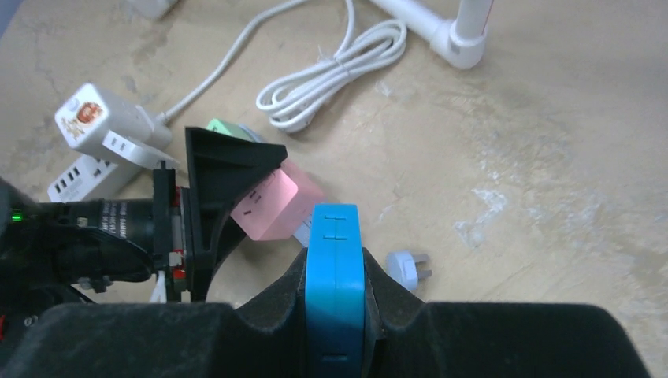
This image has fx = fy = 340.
[request] the depth at the spot at pixel (580, 131)? Use cm. No need to be exact.
[reply] Close to 31 centimetres.
[request] Can you estimate how far the spot at pixel (404, 257) is from the spot at pixel (205, 36)? Use cm. No need to be exact.
[reply] Just about 37 centimetres.
[request] Depth of the spot at pixel (205, 36) from the viewer? Use cm. No need to be exact.
[reply] Depth: 44 centimetres.
[request] Depth of the spot at pixel (580, 177) from the viewer? Use cm. No need to be exact.
[reply] I'd say 31 centimetres.
[request] Which one is more in the foreground, the spot at pixel (404, 257) or the spot at pixel (497, 42)?
[reply] Going with the spot at pixel (404, 257).
